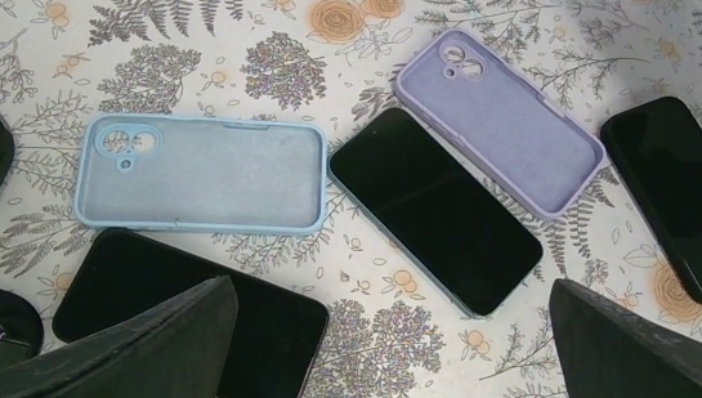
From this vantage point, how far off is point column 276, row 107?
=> 390mm
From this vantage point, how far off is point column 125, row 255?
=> 336mm
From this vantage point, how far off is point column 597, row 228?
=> 376mm
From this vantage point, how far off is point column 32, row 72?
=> 384mm
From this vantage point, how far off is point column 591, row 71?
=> 423mm
